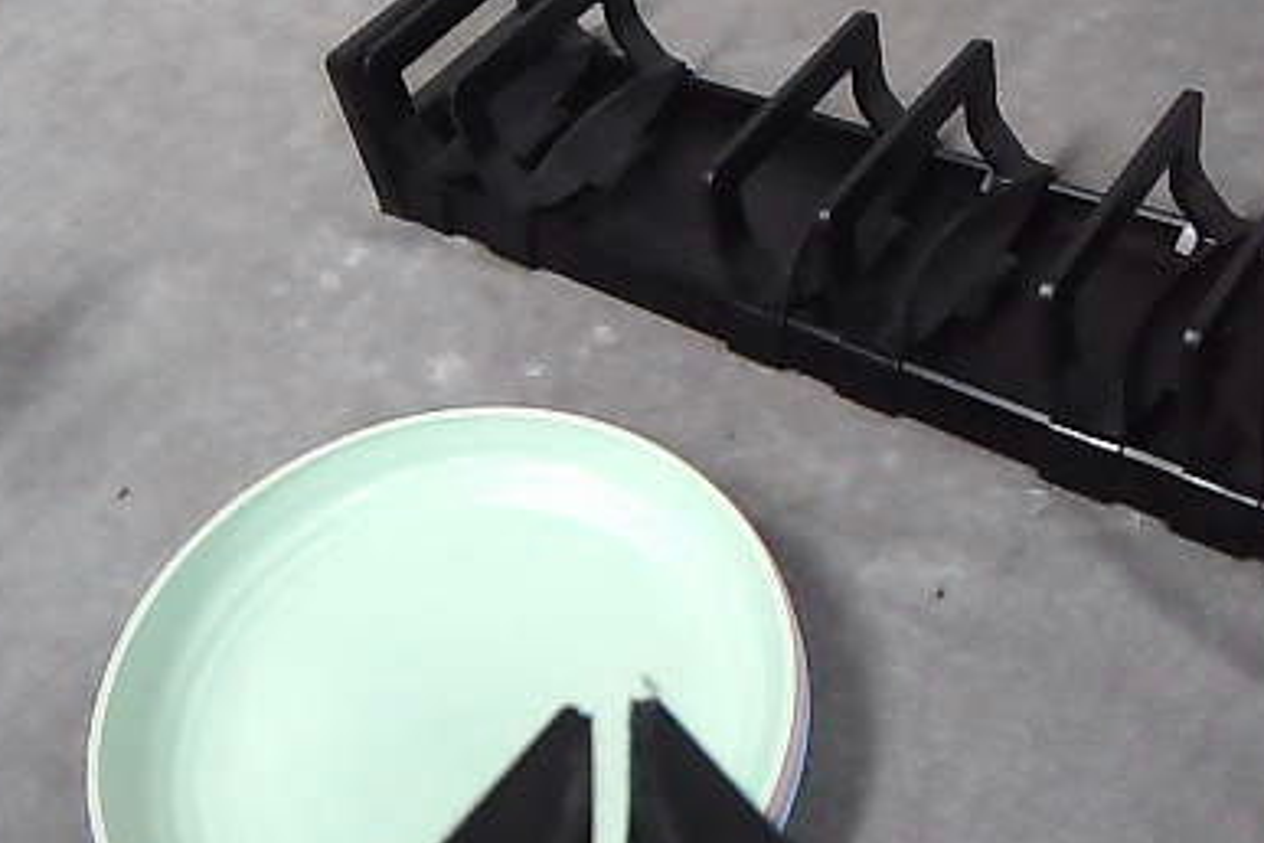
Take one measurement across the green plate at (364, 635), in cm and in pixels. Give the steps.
Actual span ≈ 20.7 cm
Edges: (96, 711), (805, 717)
Span in the image = √((805 - 96)² + (717 - 711)²) = 709 px
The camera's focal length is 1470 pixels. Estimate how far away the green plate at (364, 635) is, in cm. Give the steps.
Depth = focal length · actual span / span in the image = 1470 · 20.7 / 709 = 42.9 cm
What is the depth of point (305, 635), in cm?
47.3
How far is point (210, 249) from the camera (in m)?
0.644
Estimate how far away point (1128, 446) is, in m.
0.448
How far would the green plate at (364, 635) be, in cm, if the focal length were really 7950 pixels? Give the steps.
Depth = focal length · actual span / span in the image = 7950 · 20.7 / 709 = 232.1 cm
